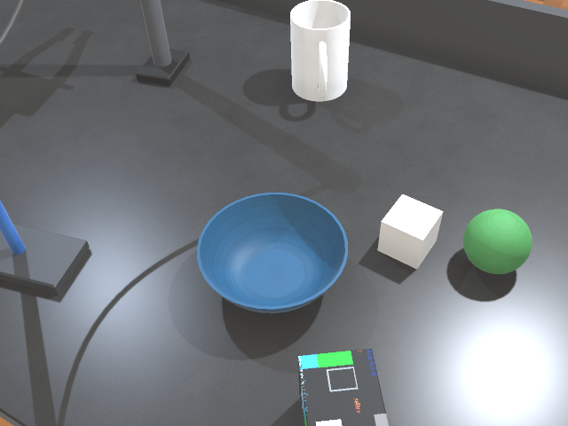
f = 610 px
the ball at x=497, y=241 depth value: 594mm.
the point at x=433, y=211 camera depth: 638mm.
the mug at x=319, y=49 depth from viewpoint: 771mm.
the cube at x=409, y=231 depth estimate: 621mm.
